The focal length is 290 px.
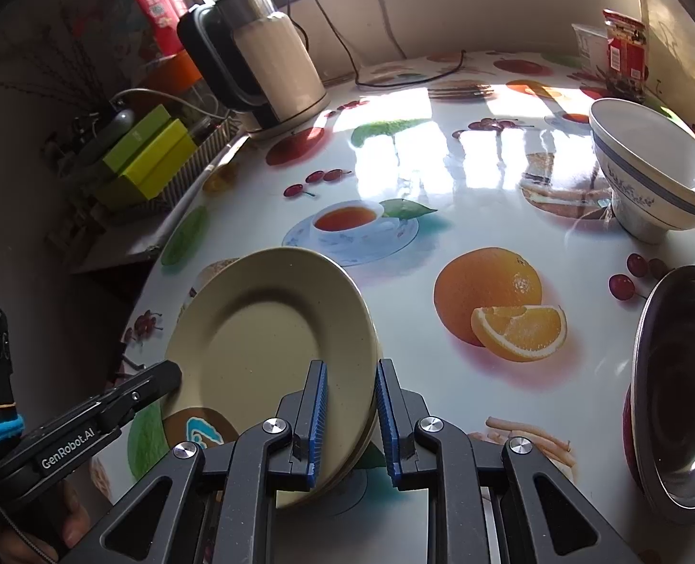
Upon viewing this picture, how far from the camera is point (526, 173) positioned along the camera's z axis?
0.19 m

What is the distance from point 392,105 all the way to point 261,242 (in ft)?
0.78

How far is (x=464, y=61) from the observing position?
1.189 ft

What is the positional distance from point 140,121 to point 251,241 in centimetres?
38.1

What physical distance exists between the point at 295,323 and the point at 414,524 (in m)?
0.12

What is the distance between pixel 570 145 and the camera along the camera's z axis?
189 millimetres

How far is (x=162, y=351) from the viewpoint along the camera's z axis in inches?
8.92

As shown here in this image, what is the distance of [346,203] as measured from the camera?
235 mm

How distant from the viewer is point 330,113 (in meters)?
0.36

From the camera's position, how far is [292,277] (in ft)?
0.51

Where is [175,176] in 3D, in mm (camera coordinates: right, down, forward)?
(-274, -171, 389)

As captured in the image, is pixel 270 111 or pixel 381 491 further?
pixel 270 111

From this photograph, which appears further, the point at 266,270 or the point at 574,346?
the point at 266,270

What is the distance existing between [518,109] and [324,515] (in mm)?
385

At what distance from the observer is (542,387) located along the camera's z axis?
4.51 inches

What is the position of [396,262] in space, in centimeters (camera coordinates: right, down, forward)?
(3.1, -1.2, 18.7)

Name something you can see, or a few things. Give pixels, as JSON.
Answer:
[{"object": "bowls", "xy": [658, 183]}]

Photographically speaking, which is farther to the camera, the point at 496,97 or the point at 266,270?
the point at 496,97
